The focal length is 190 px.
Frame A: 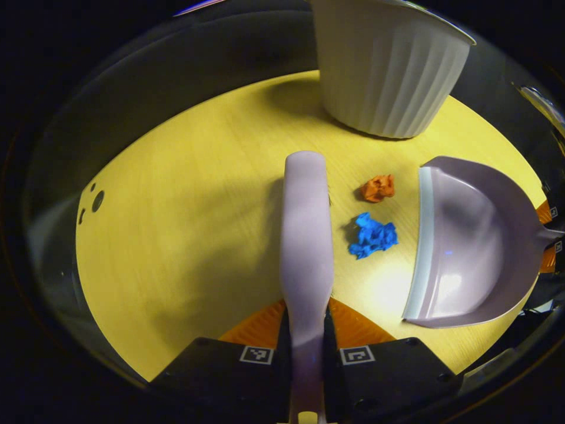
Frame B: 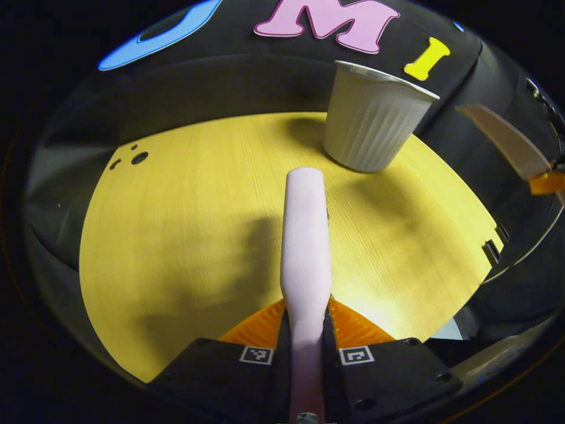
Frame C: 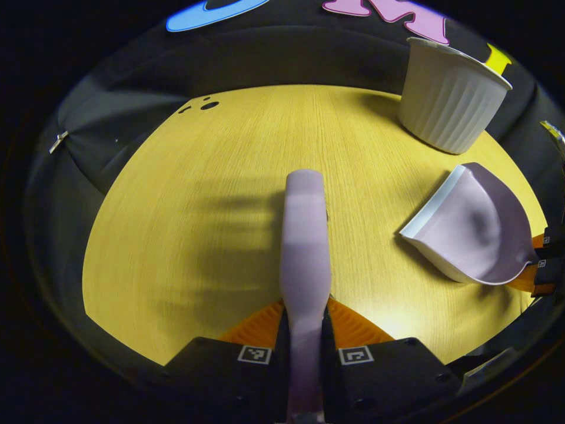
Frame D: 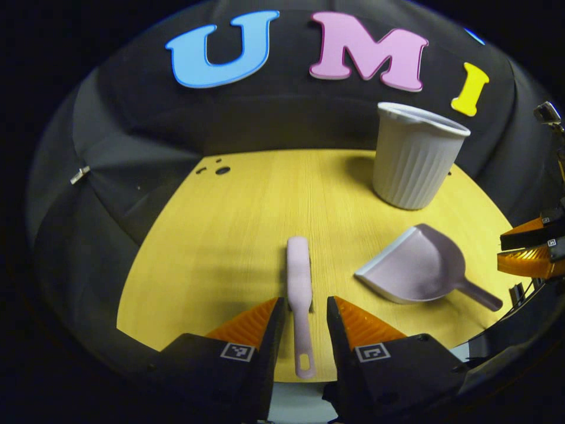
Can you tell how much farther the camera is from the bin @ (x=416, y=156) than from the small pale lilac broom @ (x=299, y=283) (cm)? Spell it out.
Six centimetres.
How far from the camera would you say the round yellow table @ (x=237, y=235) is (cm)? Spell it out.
Thirty-seven centimetres.
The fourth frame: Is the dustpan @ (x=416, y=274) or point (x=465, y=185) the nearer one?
The dustpan @ (x=416, y=274).
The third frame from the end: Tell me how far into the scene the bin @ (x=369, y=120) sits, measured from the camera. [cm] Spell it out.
Twenty-five centimetres.
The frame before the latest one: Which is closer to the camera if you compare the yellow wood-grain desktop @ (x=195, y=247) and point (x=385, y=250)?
Point (x=385, y=250).
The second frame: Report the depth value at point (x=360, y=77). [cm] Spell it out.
Nineteen centimetres.
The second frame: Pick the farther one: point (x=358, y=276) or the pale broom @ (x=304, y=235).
Point (x=358, y=276).
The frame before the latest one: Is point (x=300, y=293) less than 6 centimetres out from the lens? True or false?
False.
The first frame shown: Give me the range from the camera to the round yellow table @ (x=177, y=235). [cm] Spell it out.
Twenty-two centimetres.
